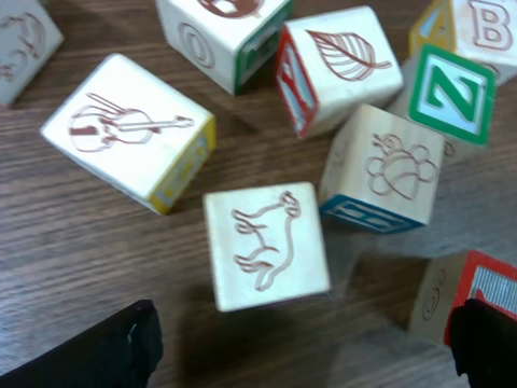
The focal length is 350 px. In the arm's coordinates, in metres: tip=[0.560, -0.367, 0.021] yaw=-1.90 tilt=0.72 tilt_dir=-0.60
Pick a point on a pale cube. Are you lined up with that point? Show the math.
Pale cube: at (263, 219)
Going straight down, the gripper lands at: (290, 309)
Gap right in the image ≈ -0.014 m
Gap up in the image ≈ 0.027 m
Image right, in the arm's axes = (cos(yaw), sin(yaw)) = (cos(-1.90), sin(-1.90)) = (-0.323, -0.946)
Image up, in the arm's axes = (-sin(yaw), cos(yaw)) = (0.946, -0.323)
Move = gap right · image right + gap up · image up = -0.014 · (-0.323, -0.946) + 0.027 · (0.946, -0.323) = (0.030, 0.005) m
Target = tip + move = (0.560, -0.367) + (0.030, 0.005) = (0.590, -0.362) m
Distance to move = √(0.030² + 0.005²) = 0.030 m
Lined up (within 0.02 m)? 0.030 ≥ 0.02, so no
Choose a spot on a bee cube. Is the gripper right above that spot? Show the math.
Bee cube: at (378, 184)
Going straight down, the gripper lands at: (290, 309)
Gap right in the image ≈ 0.020 m
Gap up in the image ≈ 0.038 m
Image right, in the arm's axes = (cos(yaw), sin(yaw)) = (cos(-1.90), sin(-1.90)) = (-0.323, -0.946)
Image up, in the arm's axes = (-sin(yaw), cos(yaw)) = (0.946, -0.323)
Move = gap right · image right + gap up · image up = 0.020 · (-0.323, -0.946) + 0.038 · (0.946, -0.323) = (0.029, -0.031) m
Target = tip + move = (0.560, -0.367) + (0.029, -0.031) = (0.589, -0.398) m
Distance to move = √(0.029² + (-0.031)²) = 0.042 m
Lined up (within 0.02 m)? 0.042 ≥ 0.02, so no
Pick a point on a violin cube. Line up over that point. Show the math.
Violin cube: at (127, 127)
Going straight down, the gripper lands at: (290, 309)
Gap right in the image ≈ -0.051 m
Gap up in the image ≈ 0.049 m
Image right, in the arm's axes = (cos(yaw), sin(yaw)) = (cos(-1.90), sin(-1.90)) = (-0.323, -0.946)
Image up, in the arm's axes = (-sin(yaw), cos(yaw)) = (0.946, -0.323)
Move = gap right · image right + gap up · image up = -0.051 · (-0.323, -0.946) + 0.049 · (0.946, -0.323) = (0.063, 0.032) m
Target = tip + move = (0.560, -0.367) + (0.063, 0.032) = (0.623, -0.335) m
Distance to move = √(0.063² + 0.032²) = 0.071 m
Lined up before moving (within 0.02 m)? 0.071 ≥ 0.02, so no
